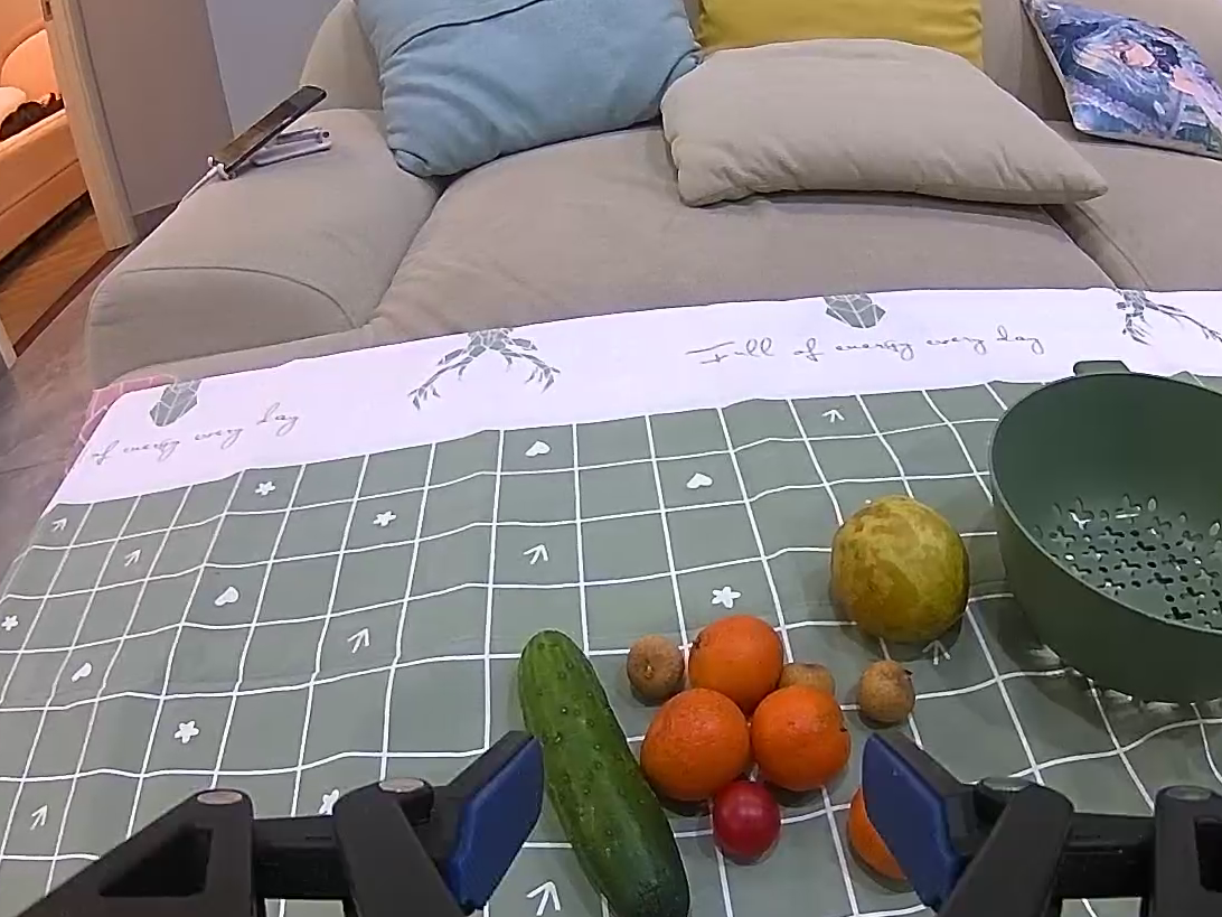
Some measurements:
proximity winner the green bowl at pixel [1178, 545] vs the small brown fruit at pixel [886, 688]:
the small brown fruit
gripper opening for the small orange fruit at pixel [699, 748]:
5 cm
